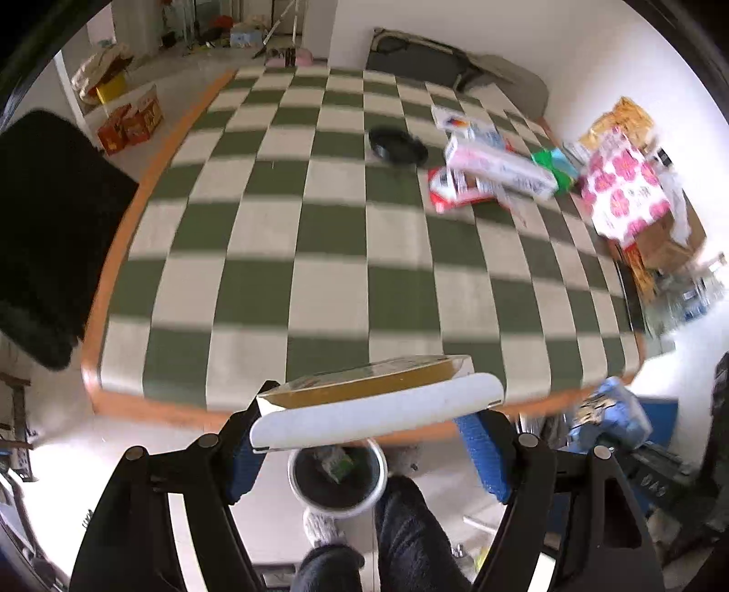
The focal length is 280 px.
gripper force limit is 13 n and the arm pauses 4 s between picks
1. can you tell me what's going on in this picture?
a gripper holds a box with a white edge in front of a table with a green and cream checkered top, with some packets and a black round item toward the back and clutter around the room.
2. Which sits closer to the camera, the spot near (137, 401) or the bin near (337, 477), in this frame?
The spot near (137, 401)
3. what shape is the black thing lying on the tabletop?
round, like a shallow disc
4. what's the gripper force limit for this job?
the gripper force limit is 13 n.
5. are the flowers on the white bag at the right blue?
no, they're pink
